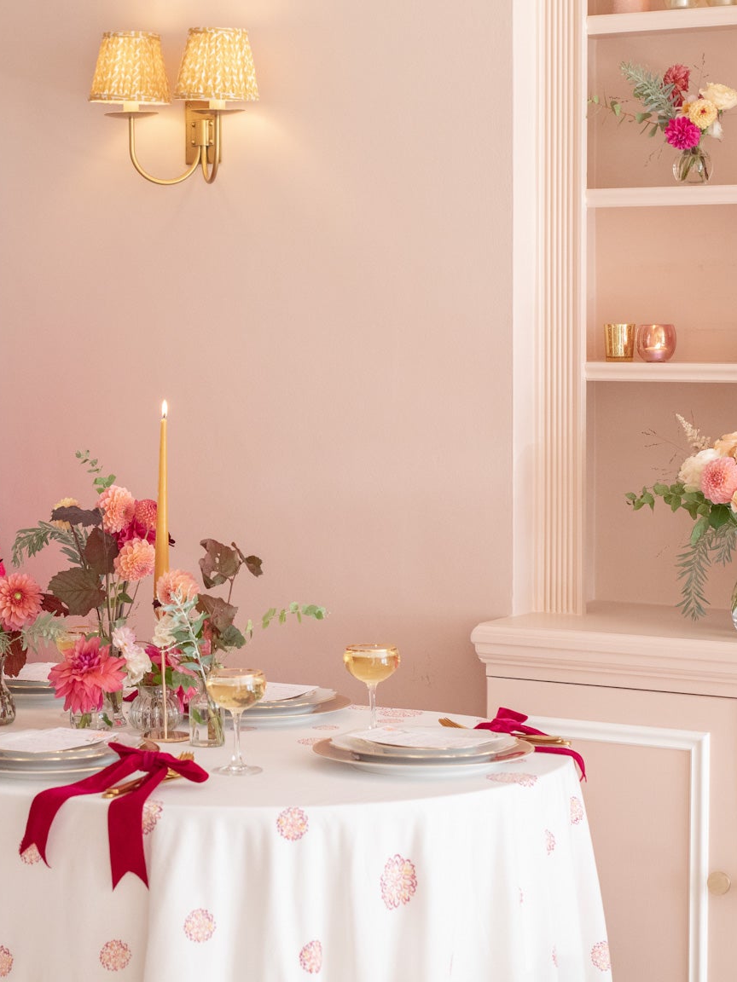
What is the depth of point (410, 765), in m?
2.002
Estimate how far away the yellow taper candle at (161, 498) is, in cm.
210.5
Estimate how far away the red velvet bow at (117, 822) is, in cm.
190.5
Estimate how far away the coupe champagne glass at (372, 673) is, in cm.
205.1
